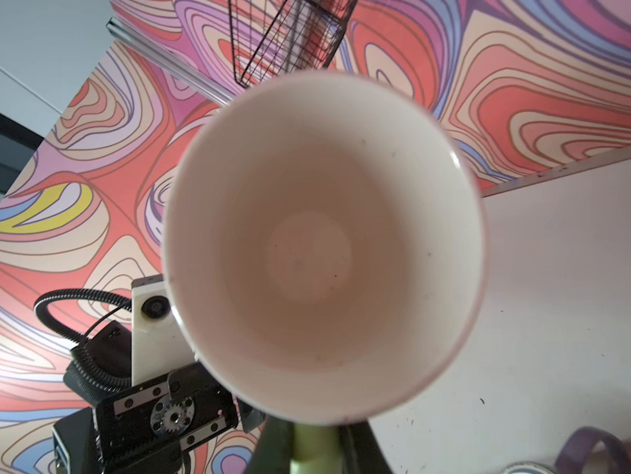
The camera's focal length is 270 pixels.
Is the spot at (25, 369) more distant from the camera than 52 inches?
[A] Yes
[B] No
[B] No
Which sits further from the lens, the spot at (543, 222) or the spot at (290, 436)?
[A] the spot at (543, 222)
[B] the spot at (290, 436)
[A] the spot at (543, 222)
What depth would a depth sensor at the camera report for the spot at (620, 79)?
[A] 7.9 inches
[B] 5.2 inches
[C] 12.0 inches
[C] 12.0 inches
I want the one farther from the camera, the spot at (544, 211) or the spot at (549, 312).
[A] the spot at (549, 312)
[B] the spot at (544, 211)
[B] the spot at (544, 211)
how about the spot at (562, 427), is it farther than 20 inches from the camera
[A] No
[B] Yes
[A] No
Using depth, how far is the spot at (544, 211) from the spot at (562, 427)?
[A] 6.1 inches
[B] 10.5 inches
[B] 10.5 inches
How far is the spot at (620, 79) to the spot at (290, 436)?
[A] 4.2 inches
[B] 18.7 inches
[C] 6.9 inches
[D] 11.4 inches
[B] 18.7 inches
